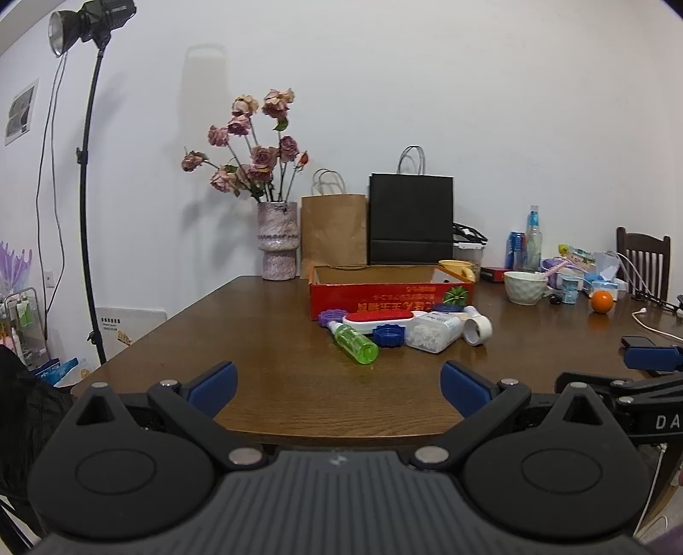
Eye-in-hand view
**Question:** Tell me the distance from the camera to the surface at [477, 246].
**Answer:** 91.9 centimeters.

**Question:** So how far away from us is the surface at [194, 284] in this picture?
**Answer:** 110.8 centimeters.

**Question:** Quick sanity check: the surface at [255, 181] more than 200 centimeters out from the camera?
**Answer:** Nope.

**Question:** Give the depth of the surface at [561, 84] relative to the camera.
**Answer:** 86.2 centimeters.

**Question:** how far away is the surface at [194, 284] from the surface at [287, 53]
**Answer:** 92.5 centimeters.

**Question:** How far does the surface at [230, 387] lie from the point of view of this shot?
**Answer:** 12.6 centimeters.

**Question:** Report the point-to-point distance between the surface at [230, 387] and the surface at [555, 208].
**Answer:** 125.5 centimeters.

